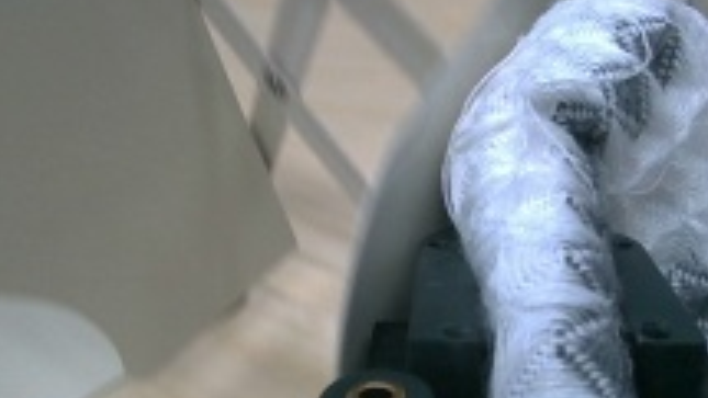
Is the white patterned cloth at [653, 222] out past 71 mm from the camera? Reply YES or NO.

YES

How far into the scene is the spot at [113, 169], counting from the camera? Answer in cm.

21.7

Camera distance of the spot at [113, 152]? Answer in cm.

21.5

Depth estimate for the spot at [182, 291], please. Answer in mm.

251

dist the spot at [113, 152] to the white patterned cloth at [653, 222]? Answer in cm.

16.0

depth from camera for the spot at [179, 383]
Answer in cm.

27.5

